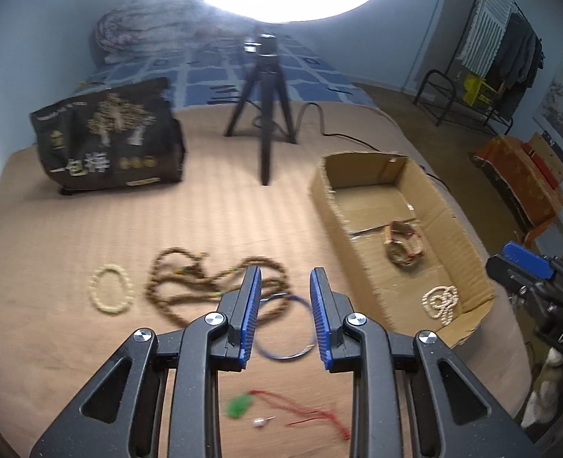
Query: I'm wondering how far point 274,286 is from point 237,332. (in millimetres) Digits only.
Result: 170
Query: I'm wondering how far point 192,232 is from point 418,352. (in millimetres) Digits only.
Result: 259
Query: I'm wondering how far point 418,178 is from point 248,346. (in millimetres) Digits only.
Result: 341
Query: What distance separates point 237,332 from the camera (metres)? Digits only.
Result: 0.075
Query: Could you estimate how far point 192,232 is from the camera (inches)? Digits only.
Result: 10.6
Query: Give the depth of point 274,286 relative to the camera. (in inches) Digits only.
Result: 9.6
